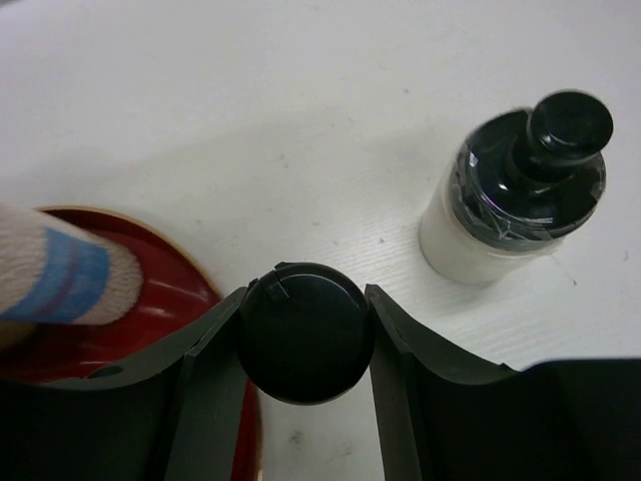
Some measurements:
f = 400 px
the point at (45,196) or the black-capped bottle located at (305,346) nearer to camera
the black-capped bottle located at (305,346)
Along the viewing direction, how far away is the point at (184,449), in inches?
2.9 inches from the camera.
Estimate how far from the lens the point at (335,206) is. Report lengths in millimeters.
Looks like 280 millimeters.
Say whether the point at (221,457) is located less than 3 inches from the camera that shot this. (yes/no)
no
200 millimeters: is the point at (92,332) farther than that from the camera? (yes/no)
yes
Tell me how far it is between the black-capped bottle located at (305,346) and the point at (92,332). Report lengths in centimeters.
They're about 22.1 centimeters apart.
